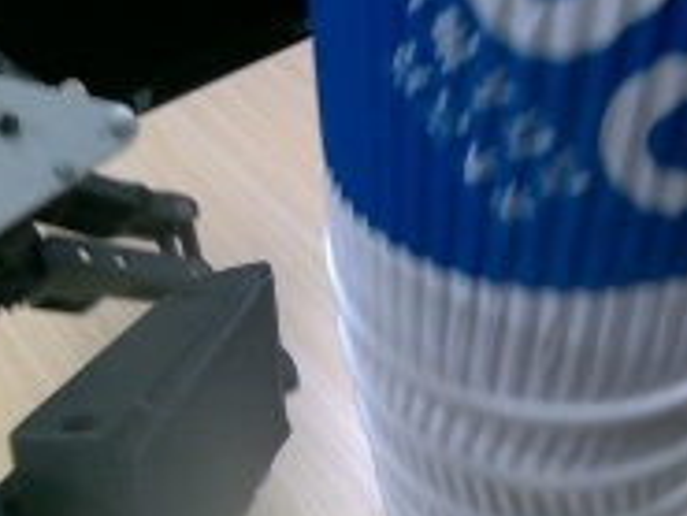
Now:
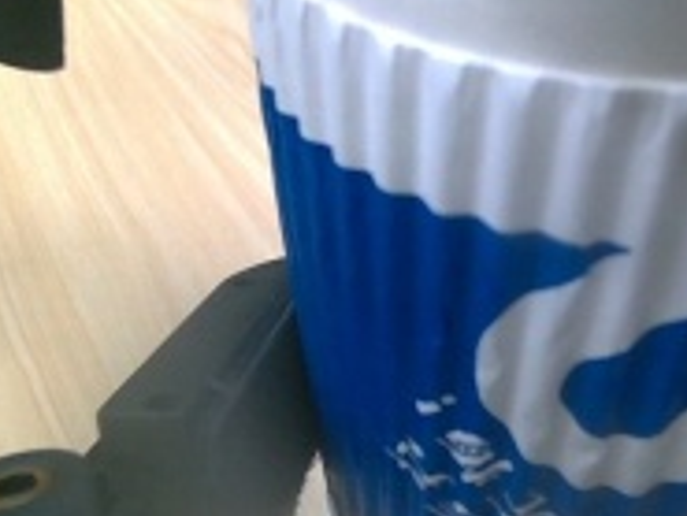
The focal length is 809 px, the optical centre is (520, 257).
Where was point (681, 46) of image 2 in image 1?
out of view
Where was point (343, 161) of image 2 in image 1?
out of view
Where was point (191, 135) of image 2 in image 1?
hidden
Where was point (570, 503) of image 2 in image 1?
moved
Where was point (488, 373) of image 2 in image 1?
moved
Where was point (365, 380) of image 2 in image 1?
on the gripper
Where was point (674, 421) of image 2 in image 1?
moved
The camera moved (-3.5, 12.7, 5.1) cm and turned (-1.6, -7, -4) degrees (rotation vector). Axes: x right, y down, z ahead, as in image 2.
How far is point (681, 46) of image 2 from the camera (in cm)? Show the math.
Match in image 1: out of view, so can't triangulate
Depth ~ 4.0 cm
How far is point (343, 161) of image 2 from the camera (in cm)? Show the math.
Match in image 1: out of view, so can't triangulate
Depth ~ 5.0 cm
